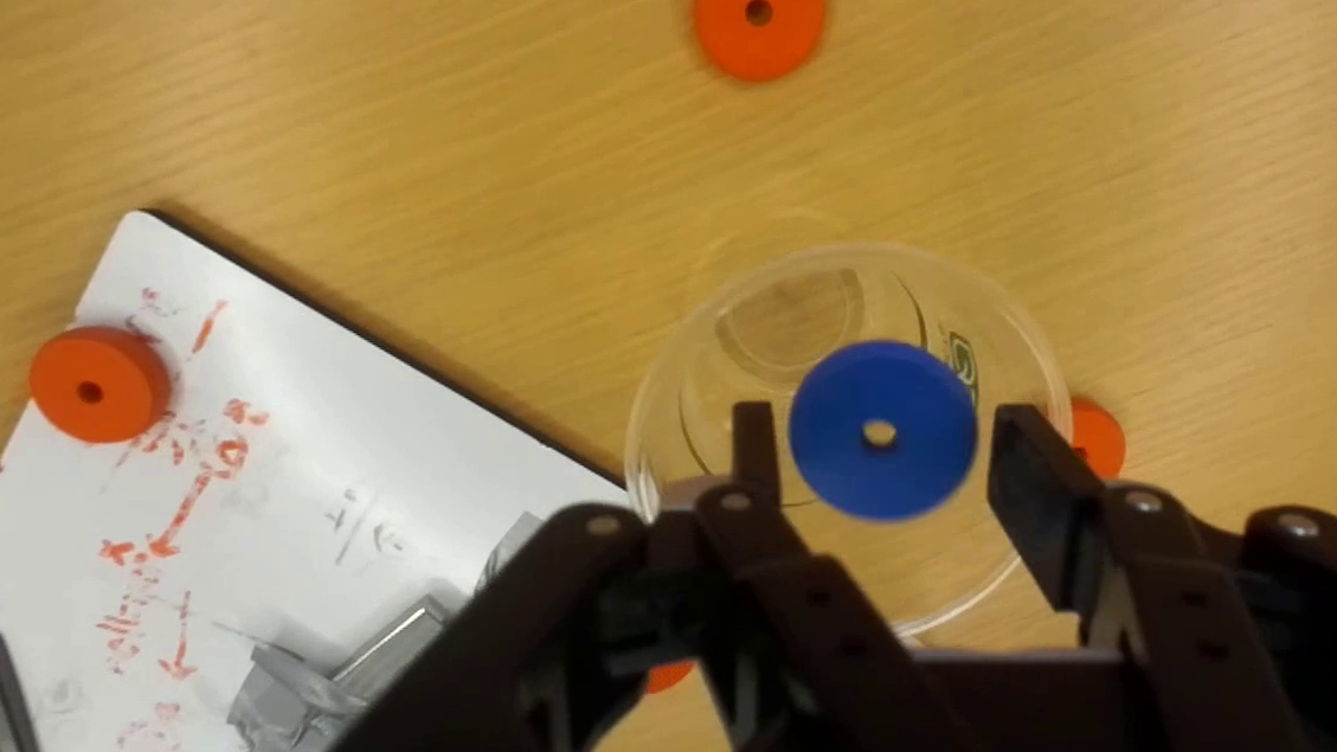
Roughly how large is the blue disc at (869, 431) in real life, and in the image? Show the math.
True size ≈ 3.4 cm
Endpoints: (789, 431), (976, 431)
Size in pixels = 976 - 789 = 187 px
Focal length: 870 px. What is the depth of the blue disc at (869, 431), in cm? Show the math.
Distance = focal length × true size / size in pixels = 870 × 3.4 / 187 = 15.8 cm
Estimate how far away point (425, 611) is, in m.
0.30
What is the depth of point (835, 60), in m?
0.26
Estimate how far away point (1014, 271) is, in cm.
28.5
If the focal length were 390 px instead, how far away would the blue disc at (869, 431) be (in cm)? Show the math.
Distance = focal length × true size / size in pixels = 390 × 3.4 / 187 = 7.1 cm
